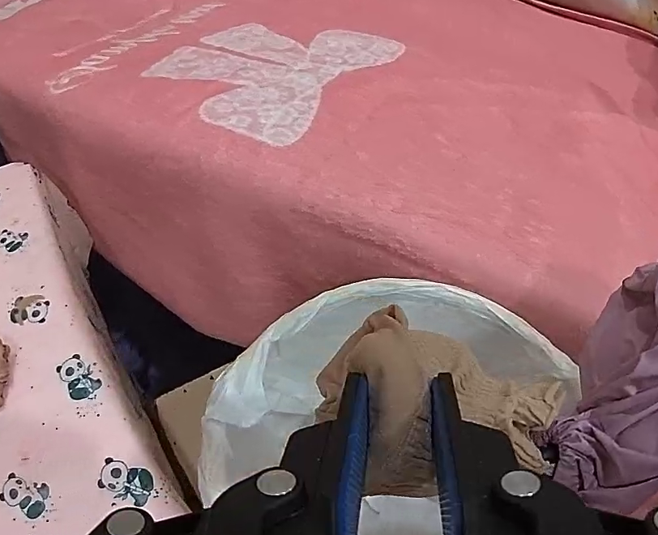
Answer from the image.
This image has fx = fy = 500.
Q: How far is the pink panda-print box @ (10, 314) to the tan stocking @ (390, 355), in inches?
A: 13.0
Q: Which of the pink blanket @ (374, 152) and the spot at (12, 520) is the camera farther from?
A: pink blanket @ (374, 152)
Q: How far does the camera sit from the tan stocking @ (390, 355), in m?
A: 0.122
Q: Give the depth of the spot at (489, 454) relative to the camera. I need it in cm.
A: 8.4
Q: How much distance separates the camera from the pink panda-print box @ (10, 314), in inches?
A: 12.7
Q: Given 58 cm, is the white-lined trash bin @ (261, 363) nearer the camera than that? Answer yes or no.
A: Yes.
